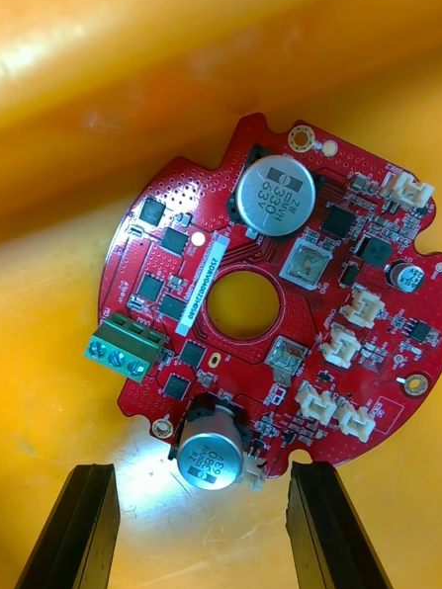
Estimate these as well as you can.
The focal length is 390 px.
Q: distance between the surface at (82, 57) and the round red circuit board at (264, 310)? Measure in millimetres. No need to be exact. Answer in JSON. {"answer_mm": 74}
I'd like to know the distance between the surface at (282, 11) and the surface at (228, 214). Measure in millimetres. No need to be exact. Answer in JSON. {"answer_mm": 49}
I'd like the distance from the camera to the surface at (237, 211). Measure in millimetres. No need to be exact. Answer in JSON. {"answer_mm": 86}
I need to know if the surface at (250, 83) is closer than 200 millimetres to the camera. Answer in JSON. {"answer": true}
Estimate the true distance between the surface at (237, 211) and the surface at (174, 318). Measure in millimetres. No need to be exact. Answer in JSON. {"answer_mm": 32}
Find the depth of the round red circuit board at (264, 310). Measure in millimetres. No need to be exact. Answer in JSON. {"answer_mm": 101}
What's the depth of the surface at (282, 11) in this frame? Measure in millimetres. No need to be exact. Answer in JSON. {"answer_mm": 88}
